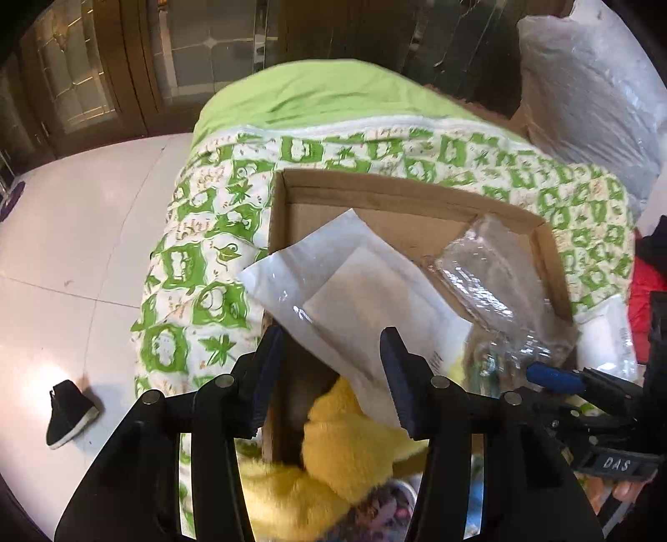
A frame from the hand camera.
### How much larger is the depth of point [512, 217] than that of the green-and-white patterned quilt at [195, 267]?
1.6 in

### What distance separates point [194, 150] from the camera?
10.2 in

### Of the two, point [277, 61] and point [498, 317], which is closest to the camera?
Point [498, 317]

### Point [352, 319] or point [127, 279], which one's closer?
Point [352, 319]

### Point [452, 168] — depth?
10.6 in

